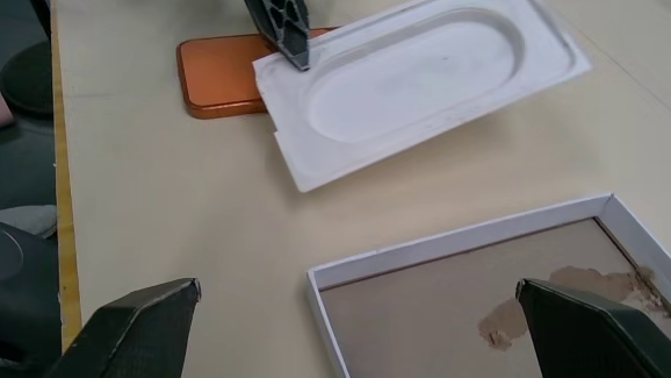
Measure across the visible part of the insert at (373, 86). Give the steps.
Physical size ≈ 16.7 cm
Edge pixels: (275, 128), (547, 12)
Size in the image = √((547 - 275)² + (128 - 12)²) = 296 px
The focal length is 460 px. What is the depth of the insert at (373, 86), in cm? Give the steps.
Distance from the camera = focal length × physical size / size in the image = 460 × 16.7 / 296 = 26.0 cm
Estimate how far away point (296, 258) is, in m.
0.230
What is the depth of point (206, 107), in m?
0.283
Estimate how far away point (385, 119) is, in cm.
25.8
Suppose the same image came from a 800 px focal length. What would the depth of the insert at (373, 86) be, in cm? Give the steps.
Distance from the camera = focal length × physical size / size in the image = 800 × 16.7 / 296 = 45.1 cm
